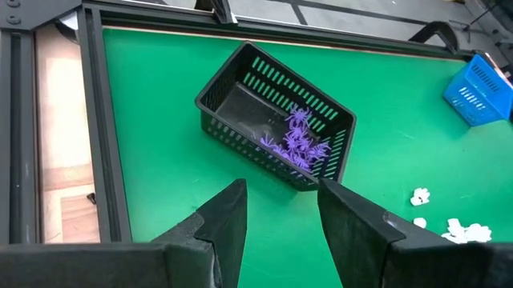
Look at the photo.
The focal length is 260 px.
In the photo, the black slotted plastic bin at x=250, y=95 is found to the left of the gripper.
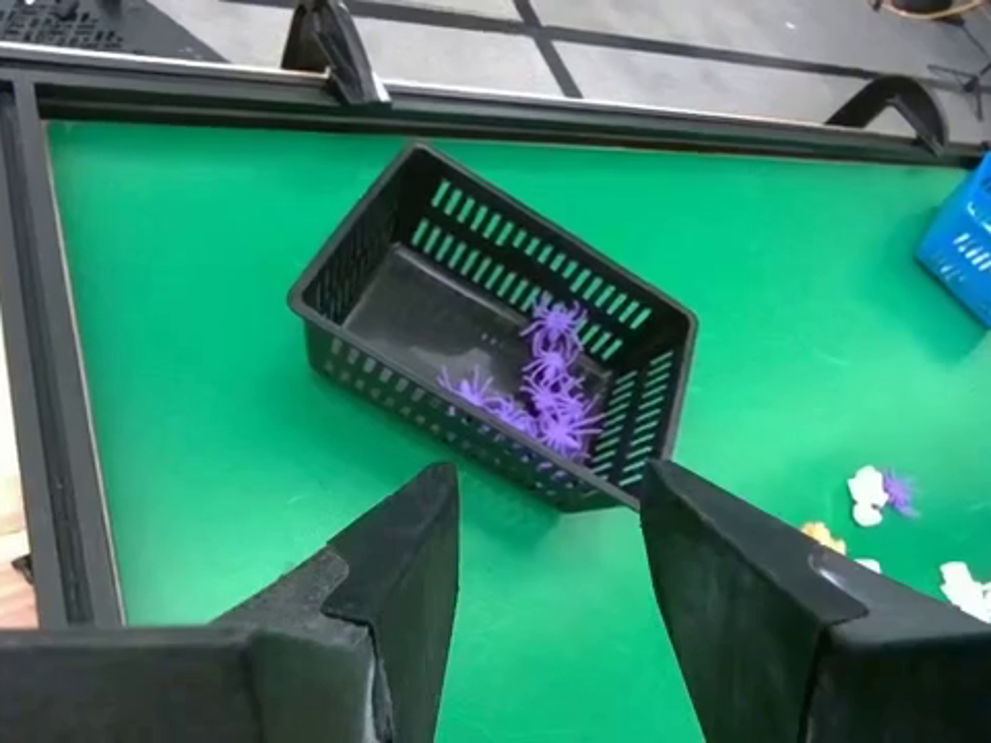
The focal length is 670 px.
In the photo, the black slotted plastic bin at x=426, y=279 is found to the left of the gripper.
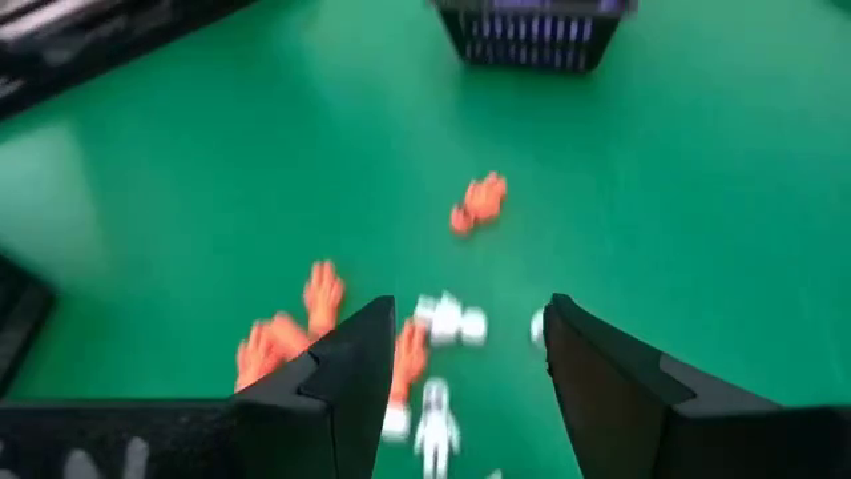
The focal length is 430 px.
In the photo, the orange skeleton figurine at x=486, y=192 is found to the right of the gripper.
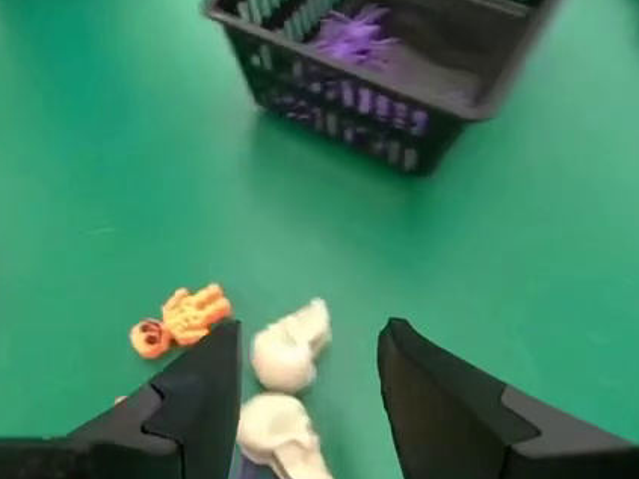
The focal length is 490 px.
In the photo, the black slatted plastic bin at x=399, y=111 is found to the right of the gripper.
